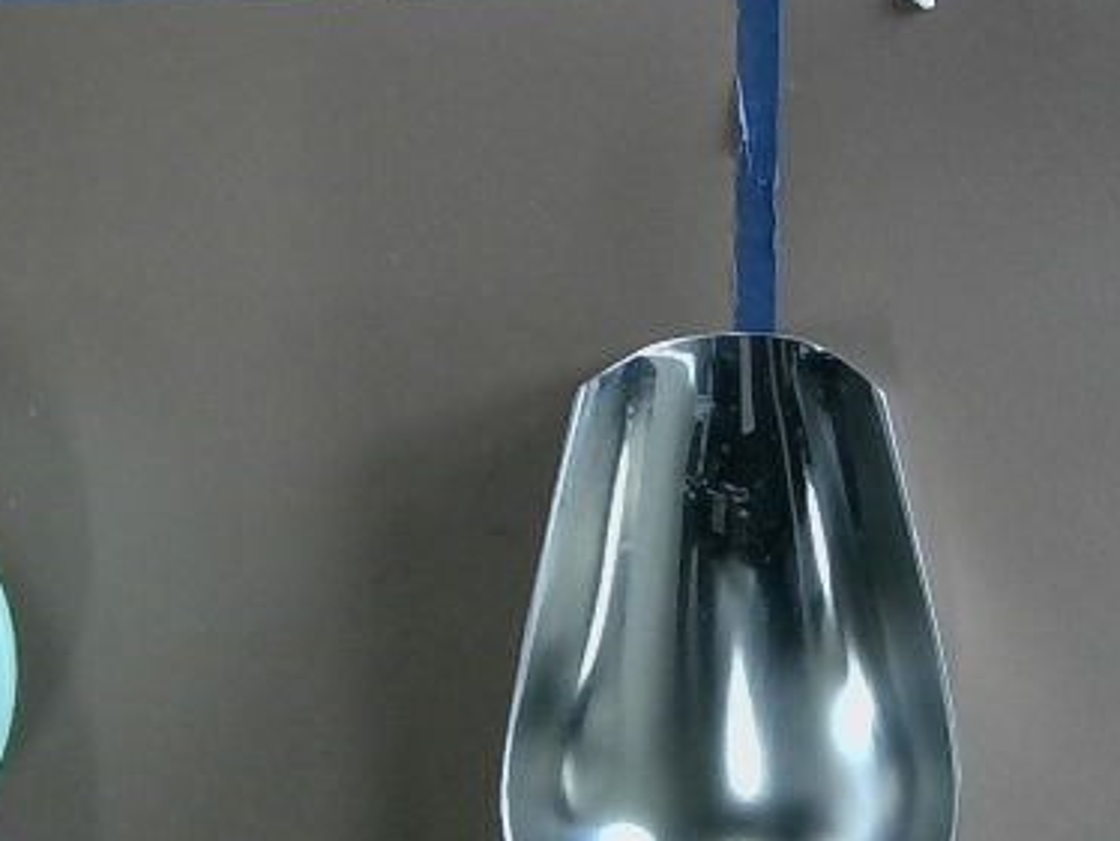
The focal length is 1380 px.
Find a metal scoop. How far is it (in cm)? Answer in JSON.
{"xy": [729, 785], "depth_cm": 30.6}
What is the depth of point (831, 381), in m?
0.318
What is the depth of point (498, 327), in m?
0.339
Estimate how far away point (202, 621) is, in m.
0.350
